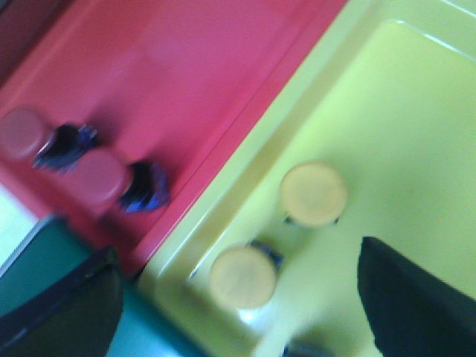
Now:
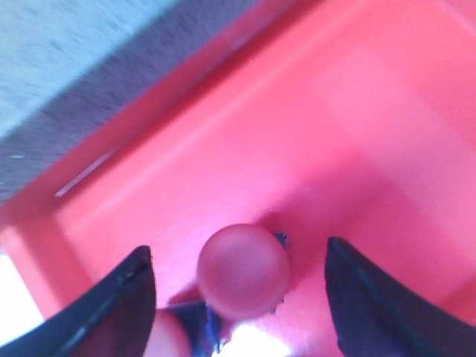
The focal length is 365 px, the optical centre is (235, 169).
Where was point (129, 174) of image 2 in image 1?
[27, 74]
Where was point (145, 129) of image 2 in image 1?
[30, 40]
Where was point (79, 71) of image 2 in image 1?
out of view
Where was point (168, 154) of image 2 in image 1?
[51, 54]
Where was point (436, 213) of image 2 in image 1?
[220, 42]
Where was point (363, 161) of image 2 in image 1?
[174, 23]
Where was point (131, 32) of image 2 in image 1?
out of view
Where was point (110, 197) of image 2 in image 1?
[18, 92]
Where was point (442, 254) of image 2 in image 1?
[227, 65]
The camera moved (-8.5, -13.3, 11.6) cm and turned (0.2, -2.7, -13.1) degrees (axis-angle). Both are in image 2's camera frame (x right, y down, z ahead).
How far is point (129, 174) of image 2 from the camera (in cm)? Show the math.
In image 1: (27, 74)
Lens distortion: small
Without the rotation = (27, 74) rotated by (-0.2, 2.7, 13.1) degrees = (75, 36)
Disparity in y = 36 - 174 = -138 px
Pixels from centre = 36 - 169 = -133 px
Depth = (focal length * move down - pixels from centre * move ahead) / disparity = (365 * (-13.3) - (-133) * 11.6) / (-138) = (-4854.5 - (-1542.8)) / (-138) = -3311.7 / (-138) = 24.0 cm
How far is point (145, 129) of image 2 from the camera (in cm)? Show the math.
In image 1: (30, 40)
Lens distortion: small
Without the rotation = (30, 40) rotated by (-0.2, 2.7, 13.1) degrees = (85, 4)
Disparity in y = 4 - 129 = -125 px
Pixels from centre = 4 - 169 = -165 px
Depth = (focal length * move down - pixels from centre * move ahead) / disparity = (365 * (-13.3) - (-165) * 11.6) / (-125) = (-4854.5 - (-1914)) / (-125) = -2940.5 / (-125) = 23.5 cm
